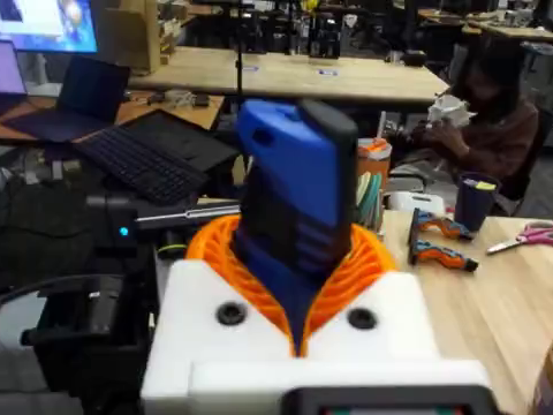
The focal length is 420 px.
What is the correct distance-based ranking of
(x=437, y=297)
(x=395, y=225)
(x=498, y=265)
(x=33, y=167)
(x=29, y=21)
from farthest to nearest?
(x=33, y=167), (x=29, y=21), (x=395, y=225), (x=498, y=265), (x=437, y=297)

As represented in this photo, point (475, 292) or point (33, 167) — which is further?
point (33, 167)

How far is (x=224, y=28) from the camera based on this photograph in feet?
12.28

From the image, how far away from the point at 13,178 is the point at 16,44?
923mm

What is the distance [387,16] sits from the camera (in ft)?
14.41

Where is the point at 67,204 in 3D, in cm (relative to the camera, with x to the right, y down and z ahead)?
(-114.9, -1.6, 235.9)

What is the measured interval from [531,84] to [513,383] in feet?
12.01

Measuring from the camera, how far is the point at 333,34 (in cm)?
251.2

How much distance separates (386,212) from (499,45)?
2.777 feet

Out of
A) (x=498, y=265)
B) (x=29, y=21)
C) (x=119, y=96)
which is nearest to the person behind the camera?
(x=498, y=265)

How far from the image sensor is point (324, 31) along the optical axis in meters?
2.50

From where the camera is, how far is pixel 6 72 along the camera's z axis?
1861 millimetres

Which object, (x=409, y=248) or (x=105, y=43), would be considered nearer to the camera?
(x=409, y=248)

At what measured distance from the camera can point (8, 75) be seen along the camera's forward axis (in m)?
1.87

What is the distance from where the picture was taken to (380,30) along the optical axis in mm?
4454

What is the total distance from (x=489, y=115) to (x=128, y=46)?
5.142 feet

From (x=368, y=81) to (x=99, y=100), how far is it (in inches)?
48.62

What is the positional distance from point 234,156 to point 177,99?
782 mm

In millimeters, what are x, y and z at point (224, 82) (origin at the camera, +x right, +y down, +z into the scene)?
(-240, -577, 1944)

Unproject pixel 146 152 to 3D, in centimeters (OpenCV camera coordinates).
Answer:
(-33.7, -14.3, 110.8)

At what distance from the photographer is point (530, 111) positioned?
1383mm

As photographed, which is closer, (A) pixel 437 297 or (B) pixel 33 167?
(A) pixel 437 297

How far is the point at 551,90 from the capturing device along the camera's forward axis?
3337 millimetres
